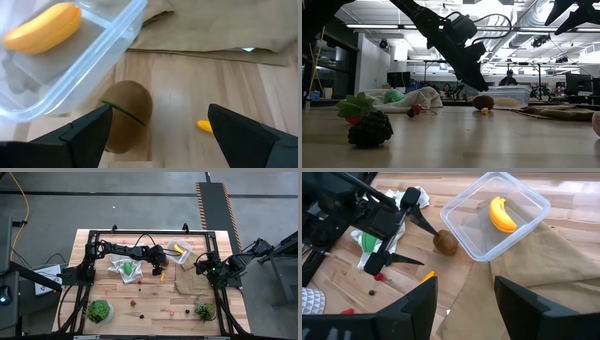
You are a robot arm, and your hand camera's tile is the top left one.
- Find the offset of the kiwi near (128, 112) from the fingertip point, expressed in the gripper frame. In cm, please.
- 2.7 cm to the left, 0.6 cm down, 1.0 cm forward
